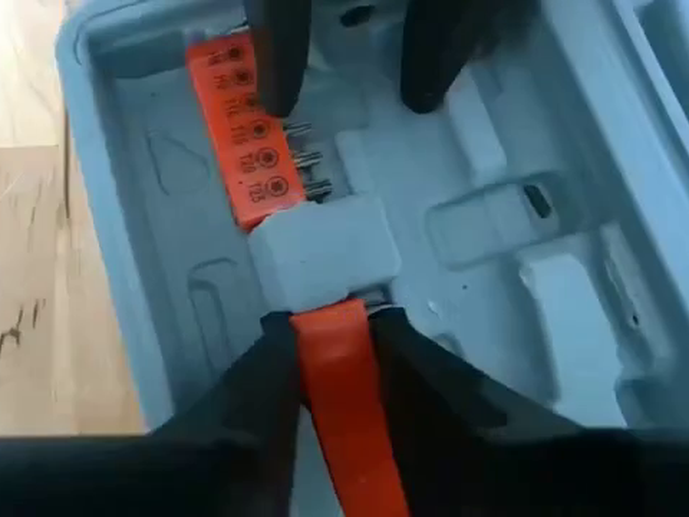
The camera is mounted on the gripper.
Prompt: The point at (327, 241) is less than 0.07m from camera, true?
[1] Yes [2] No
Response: [2] No

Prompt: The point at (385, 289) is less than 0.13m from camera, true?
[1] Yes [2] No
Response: [1] Yes

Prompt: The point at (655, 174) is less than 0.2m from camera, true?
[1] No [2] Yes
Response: [2] Yes

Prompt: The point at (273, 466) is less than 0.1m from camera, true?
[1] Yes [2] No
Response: [1] Yes

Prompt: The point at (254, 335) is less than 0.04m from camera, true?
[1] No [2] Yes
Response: [1] No

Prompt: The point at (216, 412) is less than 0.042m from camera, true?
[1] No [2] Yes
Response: [1] No

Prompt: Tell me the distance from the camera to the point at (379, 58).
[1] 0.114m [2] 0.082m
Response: [1] 0.114m

